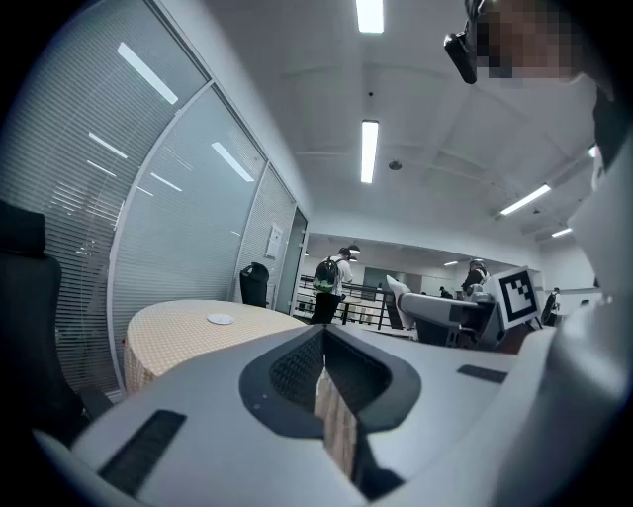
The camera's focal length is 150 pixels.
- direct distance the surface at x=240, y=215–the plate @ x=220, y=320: 1.06 m
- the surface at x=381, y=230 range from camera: 3.28 m
